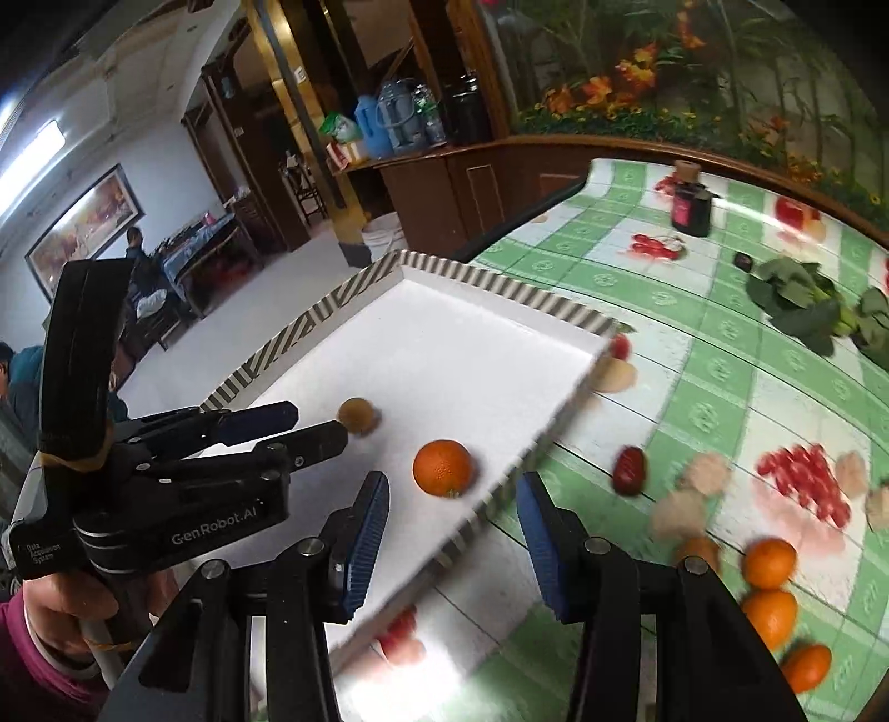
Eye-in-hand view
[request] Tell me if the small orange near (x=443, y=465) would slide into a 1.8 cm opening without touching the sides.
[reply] No.
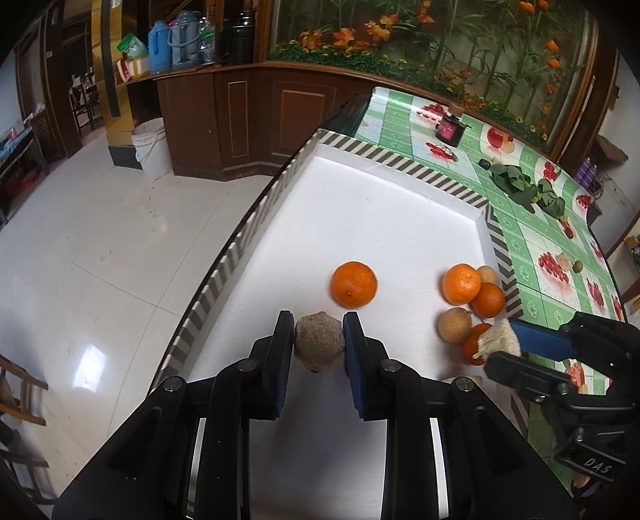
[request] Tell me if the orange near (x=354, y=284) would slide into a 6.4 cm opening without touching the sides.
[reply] Yes.
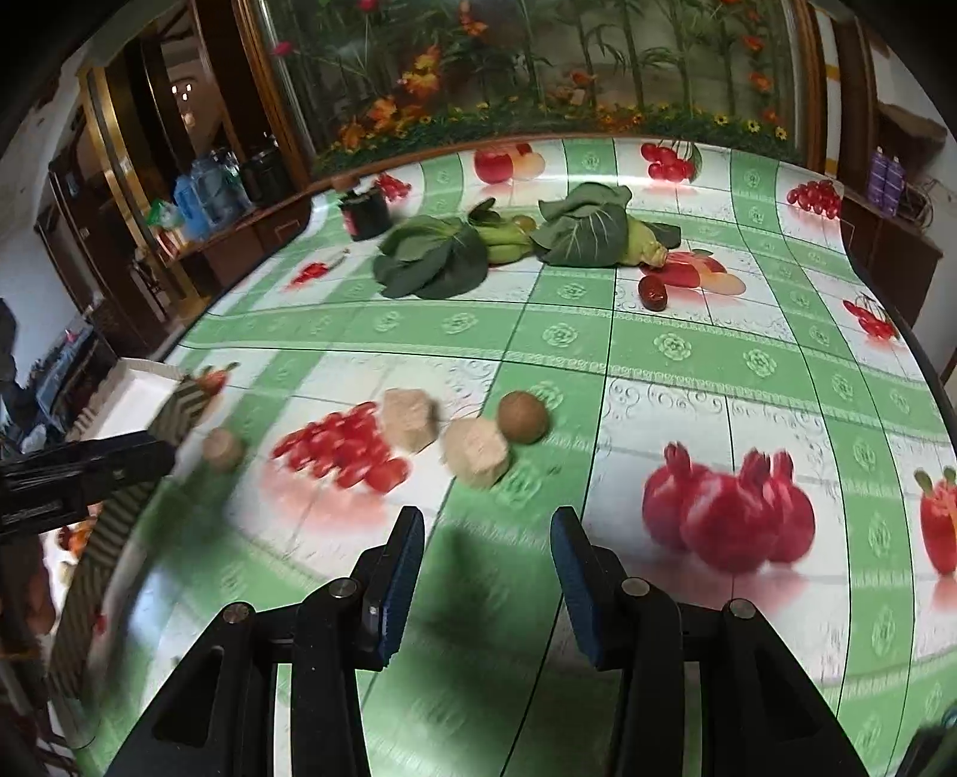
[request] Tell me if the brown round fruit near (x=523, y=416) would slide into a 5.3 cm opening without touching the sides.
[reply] Yes.
